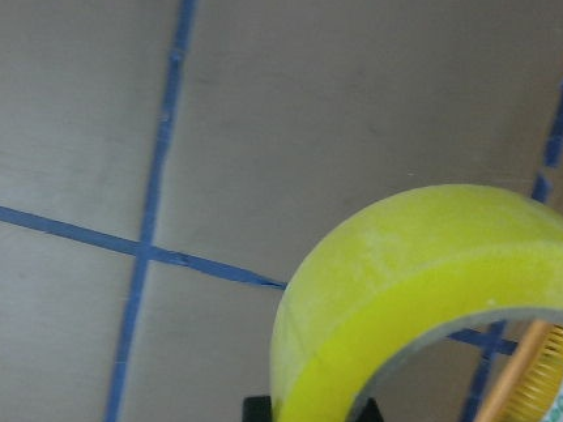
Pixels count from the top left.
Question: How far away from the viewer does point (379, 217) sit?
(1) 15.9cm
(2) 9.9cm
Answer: 1

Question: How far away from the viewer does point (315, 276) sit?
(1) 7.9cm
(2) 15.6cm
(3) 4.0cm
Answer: 2

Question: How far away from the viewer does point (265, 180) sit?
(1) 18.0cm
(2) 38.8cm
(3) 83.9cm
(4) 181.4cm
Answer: 2

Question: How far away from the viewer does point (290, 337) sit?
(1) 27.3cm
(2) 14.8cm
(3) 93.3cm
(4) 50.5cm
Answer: 2

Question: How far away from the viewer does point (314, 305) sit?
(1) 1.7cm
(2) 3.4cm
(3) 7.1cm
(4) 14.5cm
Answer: 4

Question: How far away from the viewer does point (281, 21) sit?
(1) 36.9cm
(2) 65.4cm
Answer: 1

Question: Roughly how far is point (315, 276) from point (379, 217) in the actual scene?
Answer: 2.3cm

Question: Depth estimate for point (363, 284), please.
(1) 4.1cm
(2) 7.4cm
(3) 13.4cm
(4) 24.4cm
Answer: 3

